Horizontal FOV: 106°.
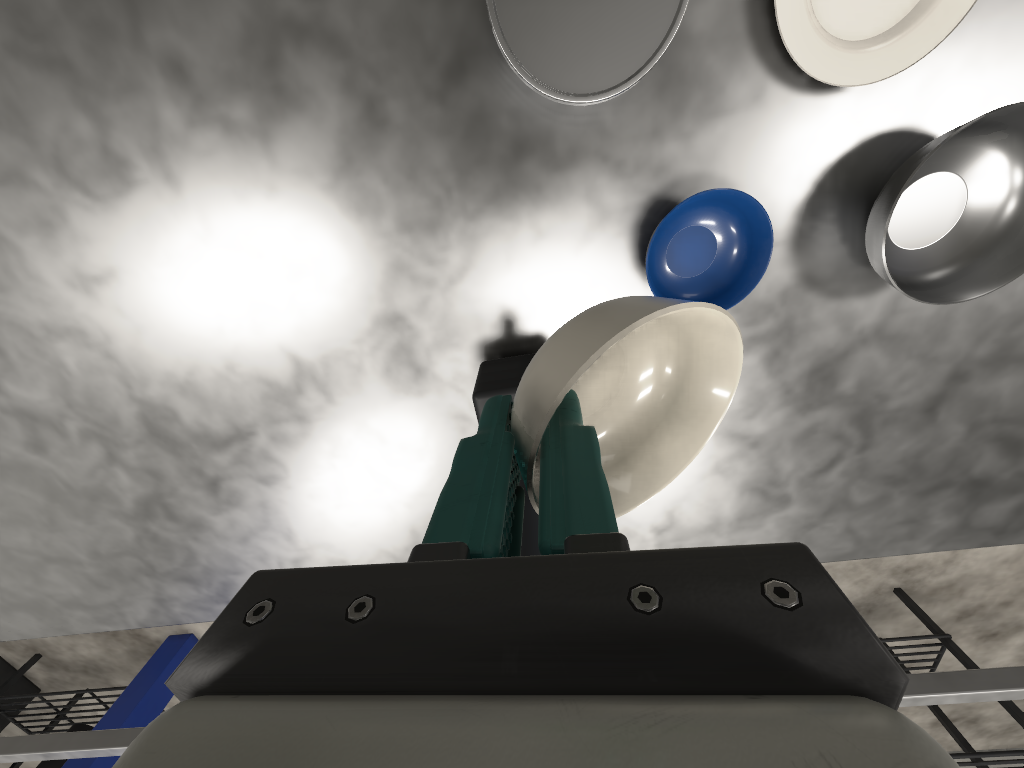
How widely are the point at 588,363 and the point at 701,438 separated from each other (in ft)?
0.278

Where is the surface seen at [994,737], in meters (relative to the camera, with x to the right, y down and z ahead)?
(3.174, 2.325, 2.525)

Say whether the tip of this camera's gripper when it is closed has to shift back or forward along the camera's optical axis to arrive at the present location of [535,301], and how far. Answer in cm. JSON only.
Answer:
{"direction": "forward", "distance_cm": 30.6}

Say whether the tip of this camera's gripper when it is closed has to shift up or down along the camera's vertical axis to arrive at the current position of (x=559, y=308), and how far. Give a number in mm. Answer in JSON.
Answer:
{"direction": "up", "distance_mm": 106}

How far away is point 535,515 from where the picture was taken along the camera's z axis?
30.2cm

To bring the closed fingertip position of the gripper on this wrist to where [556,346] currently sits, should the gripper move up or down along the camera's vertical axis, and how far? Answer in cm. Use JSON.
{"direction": "up", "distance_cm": 2.7}

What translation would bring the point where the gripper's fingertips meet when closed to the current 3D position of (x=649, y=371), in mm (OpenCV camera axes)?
(49, -21, 9)

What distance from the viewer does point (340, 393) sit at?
20.38 inches

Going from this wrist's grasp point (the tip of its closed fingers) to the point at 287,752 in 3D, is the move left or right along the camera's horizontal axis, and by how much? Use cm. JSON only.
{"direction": "left", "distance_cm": 3.5}

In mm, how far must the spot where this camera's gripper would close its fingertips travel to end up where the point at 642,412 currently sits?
51

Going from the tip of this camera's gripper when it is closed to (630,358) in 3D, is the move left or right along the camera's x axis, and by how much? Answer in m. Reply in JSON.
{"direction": "right", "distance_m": 0.040}

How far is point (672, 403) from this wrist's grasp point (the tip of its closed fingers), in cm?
6.0

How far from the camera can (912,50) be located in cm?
34.0

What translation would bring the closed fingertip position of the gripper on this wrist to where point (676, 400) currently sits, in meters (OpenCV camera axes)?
(0.060, -0.009, 0.009)

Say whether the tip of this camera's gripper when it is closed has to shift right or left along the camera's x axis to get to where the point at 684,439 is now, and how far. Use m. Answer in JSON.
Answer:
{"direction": "right", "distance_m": 0.063}

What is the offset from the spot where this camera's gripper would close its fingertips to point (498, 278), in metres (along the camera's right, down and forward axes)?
(-0.025, -0.139, 0.296)

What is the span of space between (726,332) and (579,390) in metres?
0.055

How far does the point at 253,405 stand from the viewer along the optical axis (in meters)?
0.529

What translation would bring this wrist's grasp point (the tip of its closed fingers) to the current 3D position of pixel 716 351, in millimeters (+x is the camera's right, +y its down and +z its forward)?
(65, -27, -14)

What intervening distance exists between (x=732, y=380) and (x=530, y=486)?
86mm
